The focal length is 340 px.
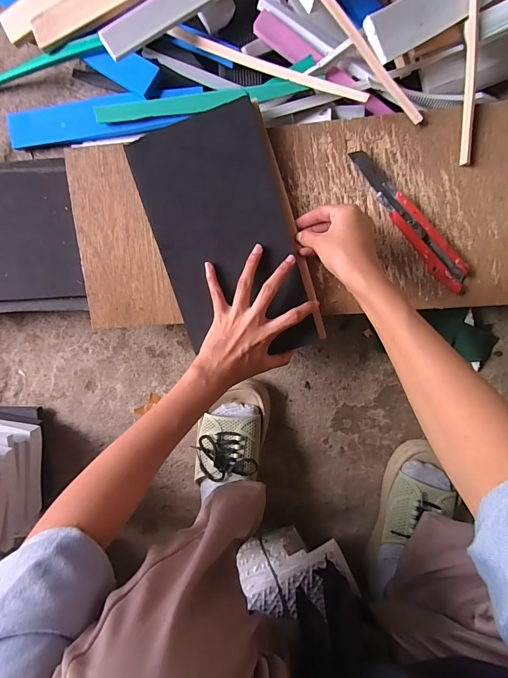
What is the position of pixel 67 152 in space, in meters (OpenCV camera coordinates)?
(-0.230, -0.229, 0.420)

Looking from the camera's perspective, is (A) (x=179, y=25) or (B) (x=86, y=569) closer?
(B) (x=86, y=569)

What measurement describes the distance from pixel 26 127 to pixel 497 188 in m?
0.605

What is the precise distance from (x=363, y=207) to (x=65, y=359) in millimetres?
486

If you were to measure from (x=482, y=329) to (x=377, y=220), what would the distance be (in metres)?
0.218

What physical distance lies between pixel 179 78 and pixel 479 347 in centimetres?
52.5

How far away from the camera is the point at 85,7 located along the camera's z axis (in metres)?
0.415

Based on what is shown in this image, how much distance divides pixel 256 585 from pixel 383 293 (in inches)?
16.58

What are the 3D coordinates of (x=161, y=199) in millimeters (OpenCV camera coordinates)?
(-107, -162, 395)

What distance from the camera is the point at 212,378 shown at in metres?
0.370

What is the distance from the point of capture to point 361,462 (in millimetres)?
531

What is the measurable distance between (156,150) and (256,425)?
0.371 m

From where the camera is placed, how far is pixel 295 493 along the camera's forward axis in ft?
1.794

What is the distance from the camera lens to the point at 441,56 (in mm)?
394

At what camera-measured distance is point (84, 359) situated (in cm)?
53.6

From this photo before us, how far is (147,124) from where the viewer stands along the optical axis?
0.439 metres

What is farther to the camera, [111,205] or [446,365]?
[111,205]

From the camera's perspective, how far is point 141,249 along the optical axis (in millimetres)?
435

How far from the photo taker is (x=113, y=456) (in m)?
0.312

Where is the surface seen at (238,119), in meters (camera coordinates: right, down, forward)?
(-0.017, -0.242, 0.376)

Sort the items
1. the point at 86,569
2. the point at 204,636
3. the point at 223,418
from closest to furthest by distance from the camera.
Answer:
1. the point at 204,636
2. the point at 86,569
3. the point at 223,418

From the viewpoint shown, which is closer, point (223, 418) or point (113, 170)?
point (113, 170)

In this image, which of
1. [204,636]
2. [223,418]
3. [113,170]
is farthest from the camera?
[223,418]
